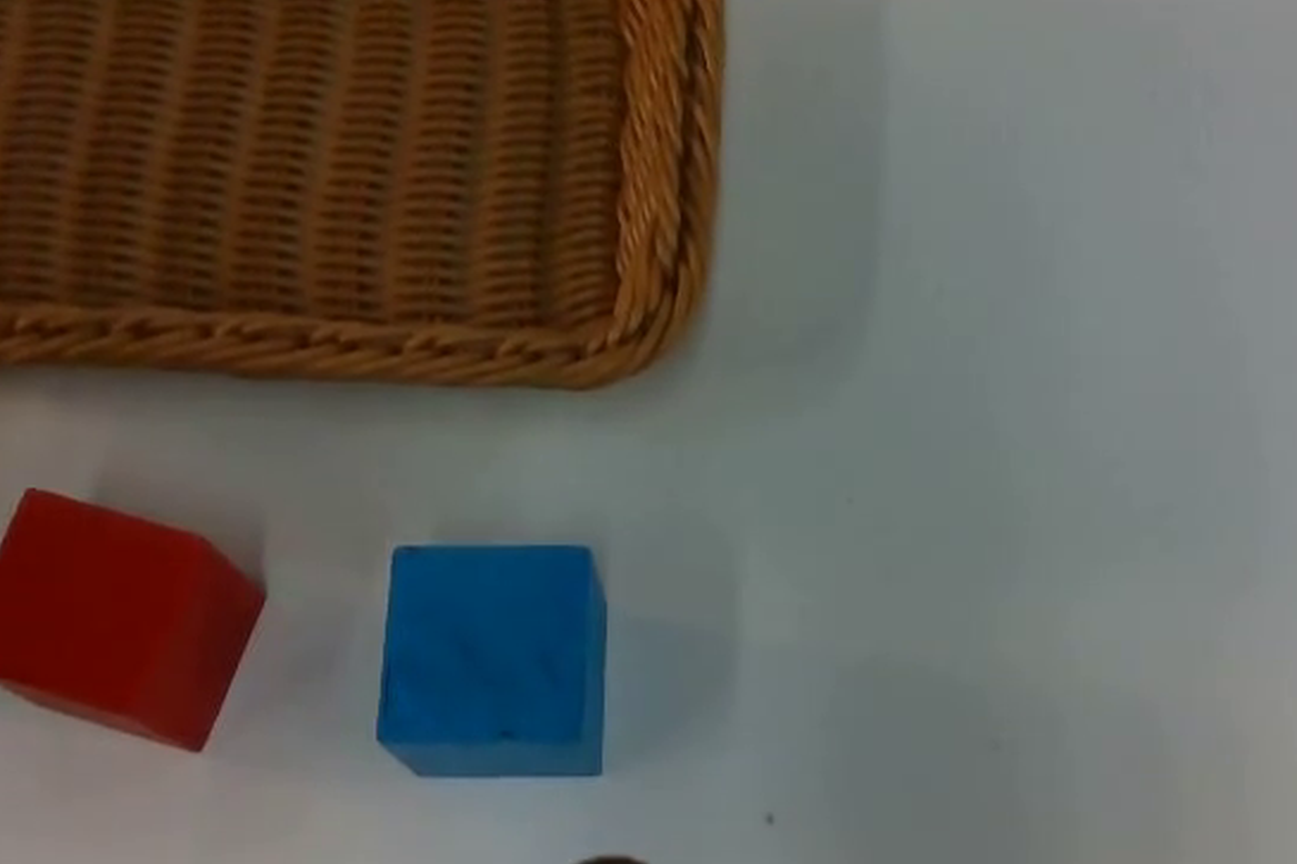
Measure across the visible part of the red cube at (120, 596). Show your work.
Physical size: about 5.0 cm
Opposite edges: (72, 712), (152, 521)
Apparent size = sqrt((152 - 72)^2 + (712 - 521)^2) = 207 px
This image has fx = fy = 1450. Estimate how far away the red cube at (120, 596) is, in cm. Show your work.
Distance = focal length * physical size / apparent size = 1450 * 5.0 / 207 = 35.0 cm
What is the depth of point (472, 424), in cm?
42.4
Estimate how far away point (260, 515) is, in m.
0.416
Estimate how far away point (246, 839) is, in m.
0.385
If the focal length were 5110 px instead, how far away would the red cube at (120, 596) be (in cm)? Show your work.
Distance = focal length * physical size / apparent size = 5110 * 5.0 / 207 = 123.4 cm
